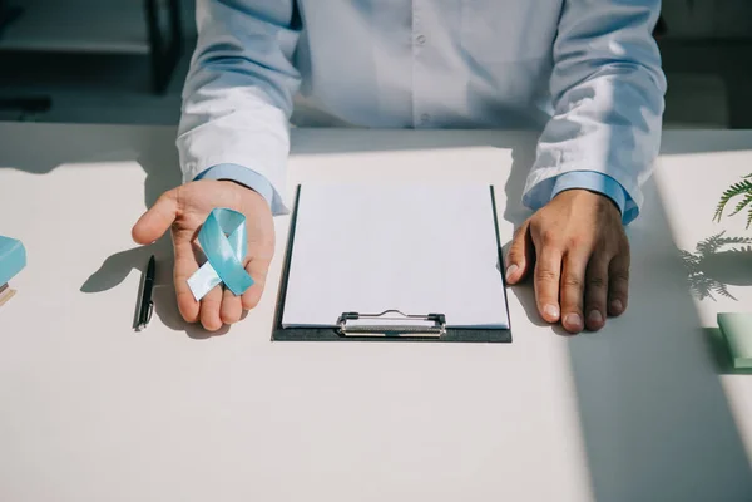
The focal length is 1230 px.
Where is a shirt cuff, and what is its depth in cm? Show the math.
Location: (600, 188)
Opposite edges: (559, 175), (638, 210)
Size in the image = sqrt((638 - 559)^2 + (210 - 175)^2) = 86 px
Real size: about 9.2 cm
Depth = focal length * real size / size in the image = 1230 * 9.2 / 86 = 131.6 cm
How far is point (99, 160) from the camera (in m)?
1.429
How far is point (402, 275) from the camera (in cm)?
123.6
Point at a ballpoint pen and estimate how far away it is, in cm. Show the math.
Location: (147, 296)
Opposite edges: (142, 329), (153, 255)
Size in the image = sqrt((153 - 142)^2 + (329 - 255)^2) = 75 px
Real size: about 7.3 cm
Depth = focal length * real size / size in the image = 1230 * 7.3 / 75 = 119.7 cm
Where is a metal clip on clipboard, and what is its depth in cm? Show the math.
Location: (391, 326)
Opposite edges: (337, 324), (445, 325)
Size in the image = sqrt((445 - 337)^2 + (325 - 324)^2) = 108 px
Real size: about 10.3 cm
Depth = focal length * real size / size in the image = 1230 * 10.3 / 108 = 117.3 cm
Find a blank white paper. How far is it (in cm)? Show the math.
Location: (395, 254)
Opposite edges: (292, 254), (498, 256)
Size in the image = sqrt((498 - 292)^2 + (256 - 254)^2) = 206 px
Real size: about 21.1 cm
Depth = focal length * real size / size in the image = 1230 * 21.1 / 206 = 126.0 cm
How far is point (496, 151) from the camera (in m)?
1.423
